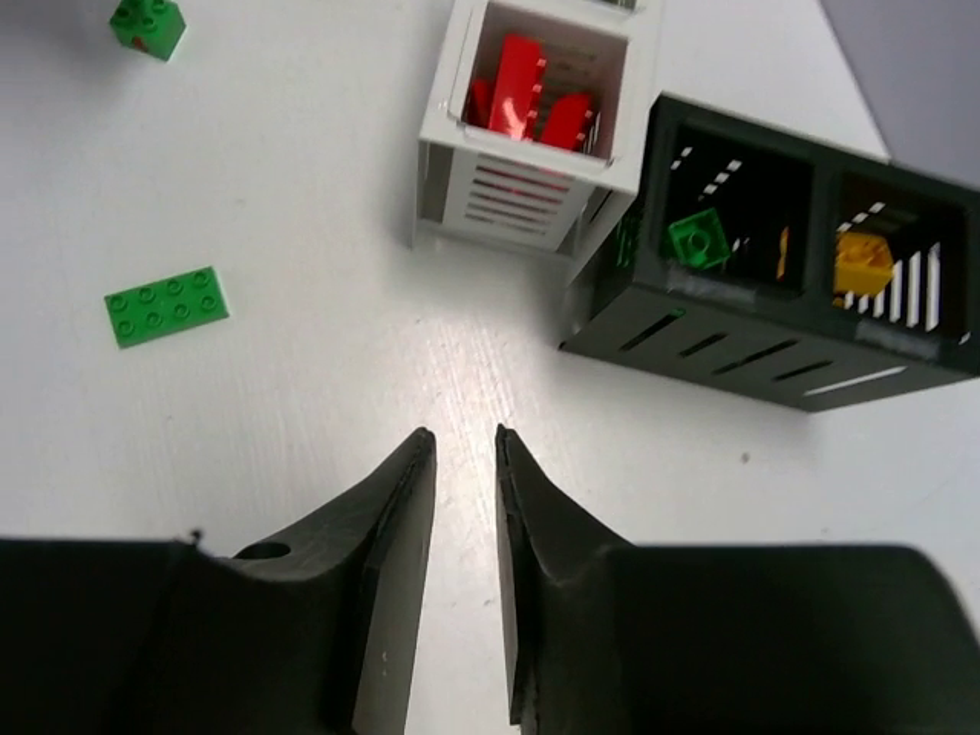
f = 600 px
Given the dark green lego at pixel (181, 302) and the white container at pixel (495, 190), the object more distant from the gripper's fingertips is the dark green lego.
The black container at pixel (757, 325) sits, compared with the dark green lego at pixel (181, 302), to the right in the photo.
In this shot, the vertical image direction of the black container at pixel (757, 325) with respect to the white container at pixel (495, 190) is down.
